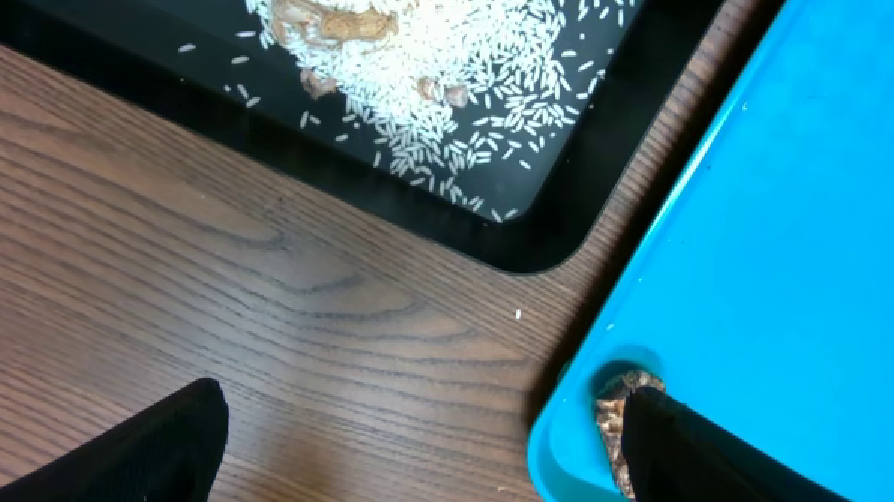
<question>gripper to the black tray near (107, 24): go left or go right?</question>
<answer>left</answer>
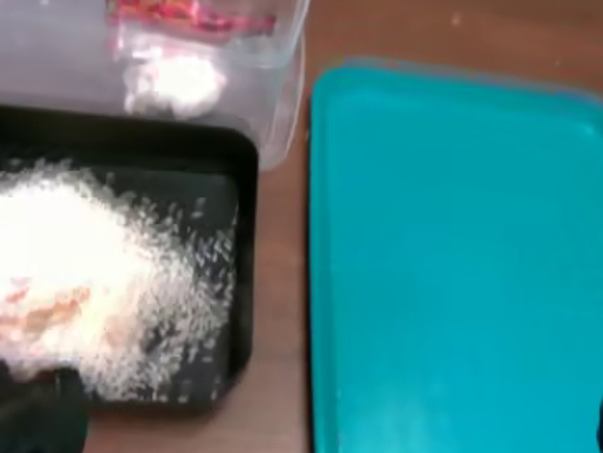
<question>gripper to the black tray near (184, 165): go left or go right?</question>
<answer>left</answer>
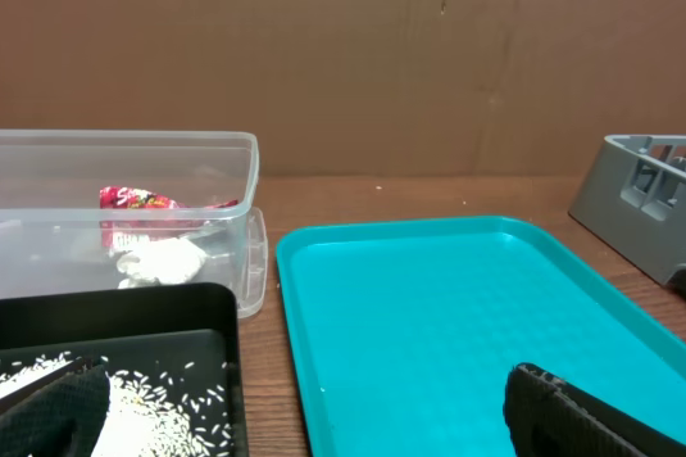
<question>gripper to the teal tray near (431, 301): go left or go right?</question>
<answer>right</answer>
